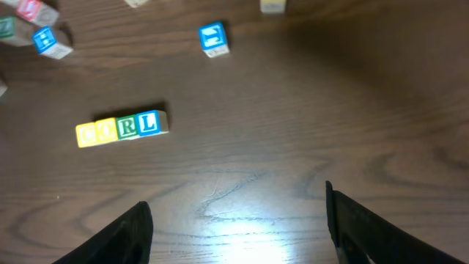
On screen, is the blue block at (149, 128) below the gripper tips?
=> no
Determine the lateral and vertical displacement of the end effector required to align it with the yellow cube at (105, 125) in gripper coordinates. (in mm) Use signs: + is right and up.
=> (-170, -53)
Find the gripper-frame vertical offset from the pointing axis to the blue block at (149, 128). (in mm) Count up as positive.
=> -53
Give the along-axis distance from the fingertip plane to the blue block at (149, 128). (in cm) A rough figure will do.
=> 21
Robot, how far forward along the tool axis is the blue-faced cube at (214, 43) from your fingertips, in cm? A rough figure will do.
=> 24
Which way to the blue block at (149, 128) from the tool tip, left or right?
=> left
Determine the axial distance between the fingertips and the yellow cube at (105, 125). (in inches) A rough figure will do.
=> 8
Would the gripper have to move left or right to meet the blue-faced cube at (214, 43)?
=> left
